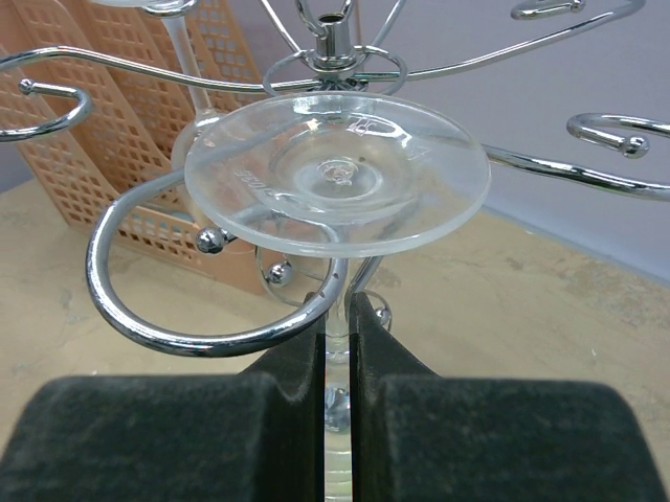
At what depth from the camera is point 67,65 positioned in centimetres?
47.4

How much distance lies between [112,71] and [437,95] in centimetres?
44.3

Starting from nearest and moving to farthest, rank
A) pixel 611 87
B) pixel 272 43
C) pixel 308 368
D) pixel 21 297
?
pixel 308 368
pixel 611 87
pixel 21 297
pixel 272 43

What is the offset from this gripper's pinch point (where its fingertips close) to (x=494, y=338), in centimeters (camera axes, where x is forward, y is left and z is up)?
(29.5, -16.7, -7.3)

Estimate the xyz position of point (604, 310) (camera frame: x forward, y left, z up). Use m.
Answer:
(0.467, -0.302, -0.062)

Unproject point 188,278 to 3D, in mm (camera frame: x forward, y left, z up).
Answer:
(513, 192, -28)

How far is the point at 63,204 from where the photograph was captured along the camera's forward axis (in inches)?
21.45

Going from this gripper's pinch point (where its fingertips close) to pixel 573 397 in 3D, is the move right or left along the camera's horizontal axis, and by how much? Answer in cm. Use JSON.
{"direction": "right", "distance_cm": 2.0}

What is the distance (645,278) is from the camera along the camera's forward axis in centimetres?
49.9

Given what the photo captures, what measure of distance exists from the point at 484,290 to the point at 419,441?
0.488 m

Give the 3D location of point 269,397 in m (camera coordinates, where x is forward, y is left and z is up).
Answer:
(0.038, 0.007, -0.013)

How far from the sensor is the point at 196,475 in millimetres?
30

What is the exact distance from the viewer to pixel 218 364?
16.98 inches

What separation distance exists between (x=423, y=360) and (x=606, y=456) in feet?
1.359

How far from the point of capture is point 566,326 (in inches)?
17.81

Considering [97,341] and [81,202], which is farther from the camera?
[81,202]

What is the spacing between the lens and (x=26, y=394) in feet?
1.348

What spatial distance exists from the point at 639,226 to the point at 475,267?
0.669 feet

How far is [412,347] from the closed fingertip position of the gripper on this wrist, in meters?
0.311

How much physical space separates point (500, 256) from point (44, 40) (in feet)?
1.957

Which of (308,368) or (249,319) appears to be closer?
(308,368)

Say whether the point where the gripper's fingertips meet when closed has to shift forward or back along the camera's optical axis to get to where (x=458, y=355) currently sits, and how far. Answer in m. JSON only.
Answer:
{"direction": "forward", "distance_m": 0.283}

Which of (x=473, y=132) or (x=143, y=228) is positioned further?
(x=473, y=132)

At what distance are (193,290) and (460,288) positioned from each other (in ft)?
1.060

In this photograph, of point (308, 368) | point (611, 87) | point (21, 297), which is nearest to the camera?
point (308, 368)

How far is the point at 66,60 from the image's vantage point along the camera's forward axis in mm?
467

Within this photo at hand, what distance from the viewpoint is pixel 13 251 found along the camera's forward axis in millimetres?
554
